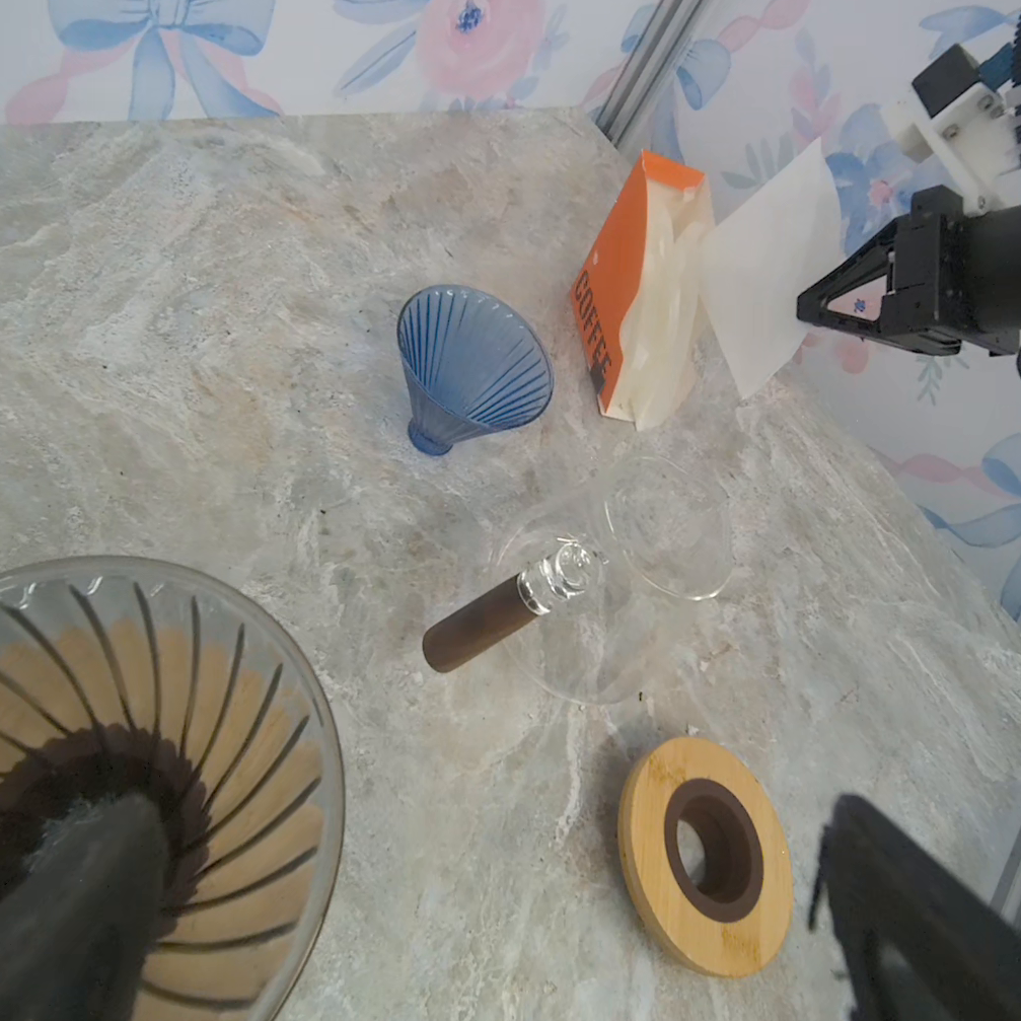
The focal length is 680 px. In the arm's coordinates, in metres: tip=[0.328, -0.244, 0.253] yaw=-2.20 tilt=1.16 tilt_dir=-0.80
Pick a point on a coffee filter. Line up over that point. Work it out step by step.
Coffee filter: at (769, 271)
Going straight down, the gripper lands at: (255, 952)
Error right in the picture: about 0.237 m
Error up in the picture: about 0.335 m
Picture right, in the arm's axes = (cos(yaw), sin(yaw)) = (cos(-2.20), sin(-2.20)) = (-0.589, -0.808)
Picture up, in the arm's axes = (-sin(yaw), cos(yaw)) = (0.808, -0.589)
Move = error right * picture right + error up * picture up = 0.237 * (-0.589, -0.808) + 0.335 * (0.808, -0.589) = (0.131, -0.389) m
New position = tip + move = (0.328, -0.244) + (0.131, -0.389) = (0.459, -0.633) m
Length of the move = sqrt(0.131^2 + (-0.389)^2) = 0.410 m
Lined up before the move (within 0.02 m)? 0.410 >= 0.02, so no
